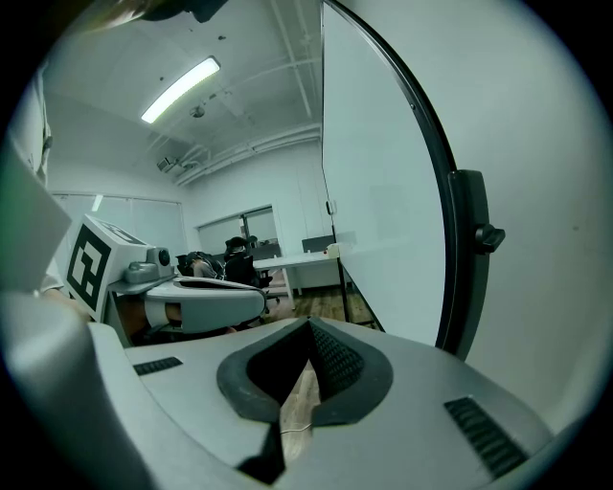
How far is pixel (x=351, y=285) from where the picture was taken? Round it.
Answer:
approximately 249 centimeters
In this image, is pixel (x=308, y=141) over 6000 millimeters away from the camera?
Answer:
no
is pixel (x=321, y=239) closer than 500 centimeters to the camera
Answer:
yes
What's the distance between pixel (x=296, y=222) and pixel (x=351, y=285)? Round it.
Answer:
approximately 152 centimeters
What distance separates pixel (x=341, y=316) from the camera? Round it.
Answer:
approximately 172 centimeters
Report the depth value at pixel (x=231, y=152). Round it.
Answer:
approximately 228 centimeters
